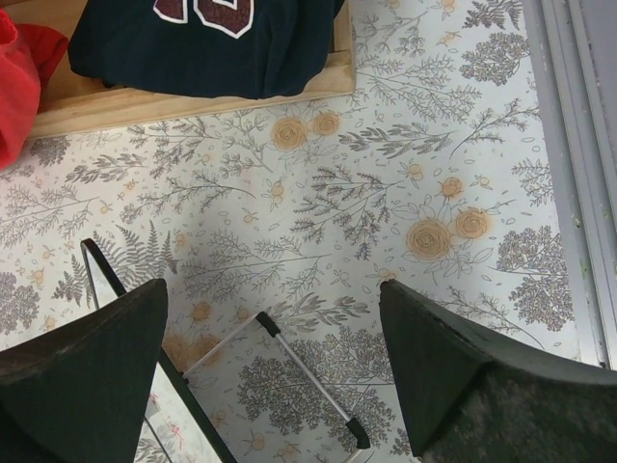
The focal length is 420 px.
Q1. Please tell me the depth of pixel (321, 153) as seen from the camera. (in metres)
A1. 0.431 m

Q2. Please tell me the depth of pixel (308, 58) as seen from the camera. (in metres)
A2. 0.353 m

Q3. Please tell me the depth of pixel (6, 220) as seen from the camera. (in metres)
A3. 0.479 m

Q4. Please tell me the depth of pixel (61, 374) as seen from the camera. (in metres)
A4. 0.074 m

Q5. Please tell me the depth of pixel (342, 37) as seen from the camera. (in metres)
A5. 0.405 m

